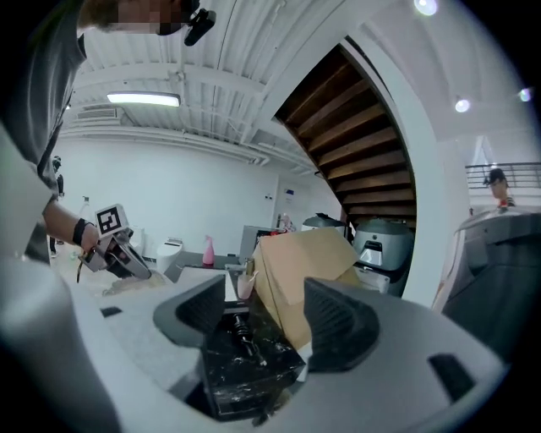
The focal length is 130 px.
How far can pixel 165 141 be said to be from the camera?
1992 millimetres

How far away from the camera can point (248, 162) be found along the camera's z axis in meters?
2.785

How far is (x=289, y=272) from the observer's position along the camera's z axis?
1.355 ft

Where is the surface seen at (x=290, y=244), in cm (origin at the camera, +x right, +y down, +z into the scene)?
(10.9, 11.7, 50.0)

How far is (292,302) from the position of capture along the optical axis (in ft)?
1.135

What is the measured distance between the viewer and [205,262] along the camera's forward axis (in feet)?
2.826

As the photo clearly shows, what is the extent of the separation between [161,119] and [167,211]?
1.876 m

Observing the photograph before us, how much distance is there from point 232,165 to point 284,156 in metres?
1.144

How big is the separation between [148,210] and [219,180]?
162.7 cm

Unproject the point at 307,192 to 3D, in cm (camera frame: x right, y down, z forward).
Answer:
(123.8, -65.6, 344.3)

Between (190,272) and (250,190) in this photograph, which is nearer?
(190,272)

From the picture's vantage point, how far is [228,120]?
6.239 feet

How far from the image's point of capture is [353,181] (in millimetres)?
1710

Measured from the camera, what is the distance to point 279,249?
47.1cm

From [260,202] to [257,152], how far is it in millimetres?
1110

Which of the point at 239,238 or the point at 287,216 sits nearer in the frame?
the point at 287,216

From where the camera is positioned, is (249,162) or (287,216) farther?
(249,162)

